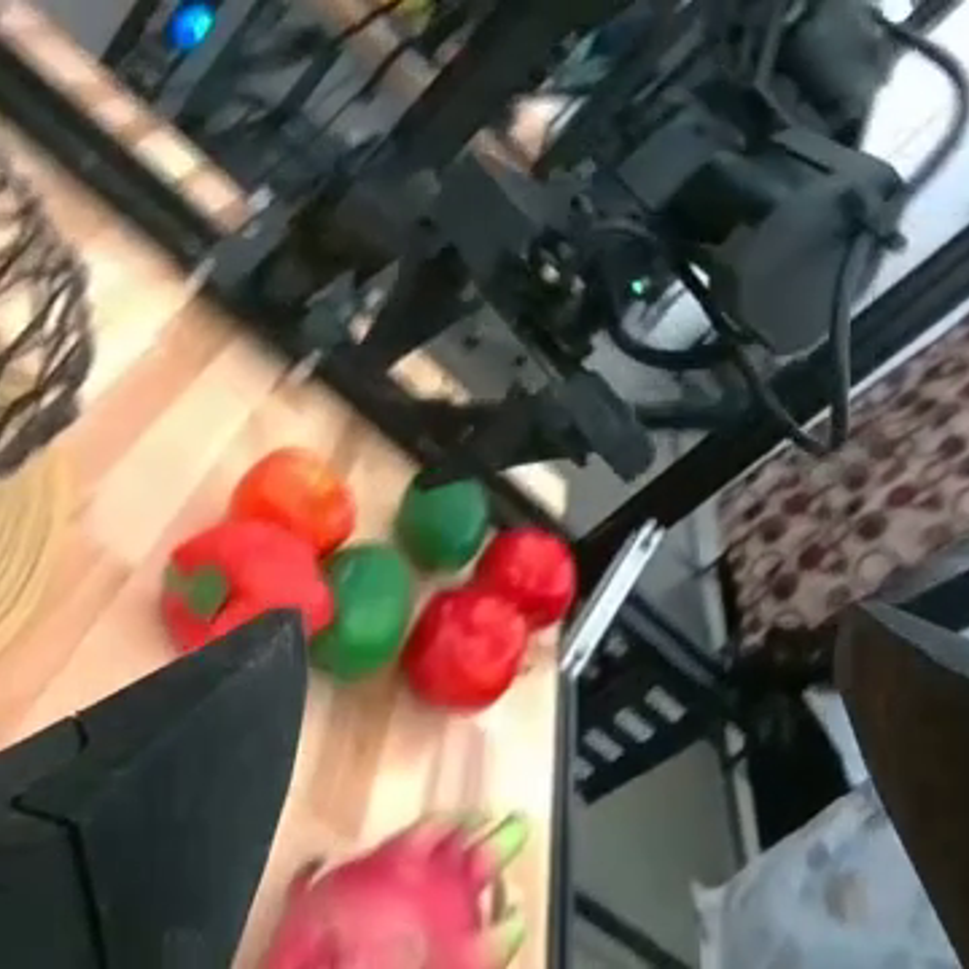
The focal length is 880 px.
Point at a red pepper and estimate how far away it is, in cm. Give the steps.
Location: (243, 569)
Endpoints: (162, 593), (319, 571)
Apparent size = sqrt((319 - 162)^2 + (593 - 571)^2) = 159 px
Physical size: about 8.2 cm
Distance from the camera = focal length * physical size / apparent size = 880 * 8.2 / 159 = 45.4 cm
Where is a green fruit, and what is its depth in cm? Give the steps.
Location: (356, 647)
Endpoints: (351, 678), (378, 543)
Apparent size = sqrt((378 - 351)^2 + (678 - 543)^2) = 138 px
Physical size: about 8.2 cm
Distance from the camera = focal length * physical size / apparent size = 880 * 8.2 / 138 = 52.3 cm
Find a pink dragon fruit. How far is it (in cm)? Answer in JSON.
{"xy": [386, 913], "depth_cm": 35.1}
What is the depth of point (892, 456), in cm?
296.6
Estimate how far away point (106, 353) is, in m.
0.57
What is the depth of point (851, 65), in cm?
35.7
